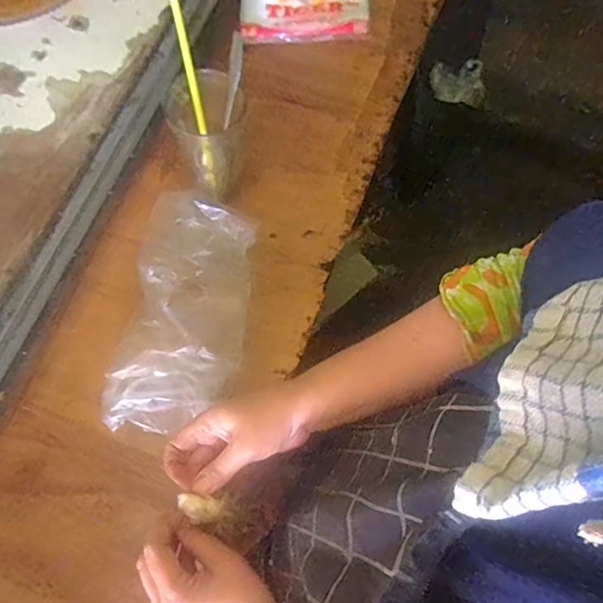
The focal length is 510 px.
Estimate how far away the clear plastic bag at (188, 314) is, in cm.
50.5
